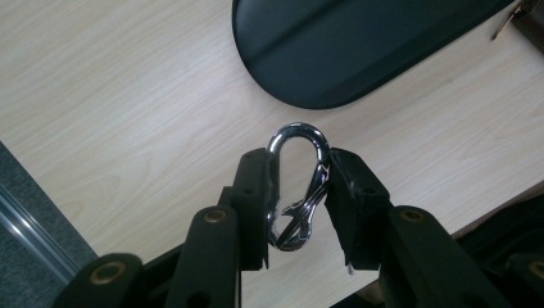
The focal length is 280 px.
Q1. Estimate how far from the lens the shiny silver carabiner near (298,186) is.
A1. About 28.8 centimeters.

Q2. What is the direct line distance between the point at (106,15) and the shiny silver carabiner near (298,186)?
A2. About 24.3 centimeters.

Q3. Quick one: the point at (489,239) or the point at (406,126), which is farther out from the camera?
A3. The point at (489,239).

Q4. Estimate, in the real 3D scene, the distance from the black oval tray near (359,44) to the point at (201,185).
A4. About 20.8 centimeters.

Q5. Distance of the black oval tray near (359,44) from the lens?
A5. About 26.4 centimeters.

